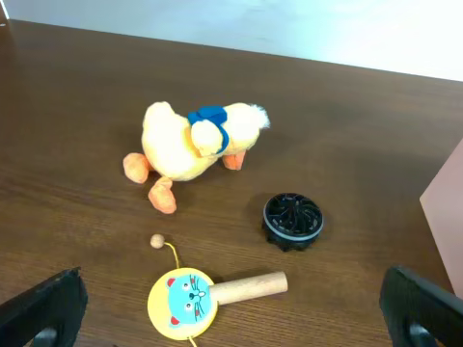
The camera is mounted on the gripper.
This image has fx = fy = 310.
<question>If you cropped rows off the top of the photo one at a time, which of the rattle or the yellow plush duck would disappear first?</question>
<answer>the yellow plush duck</answer>
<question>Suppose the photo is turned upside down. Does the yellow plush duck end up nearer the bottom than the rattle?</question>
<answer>yes</answer>
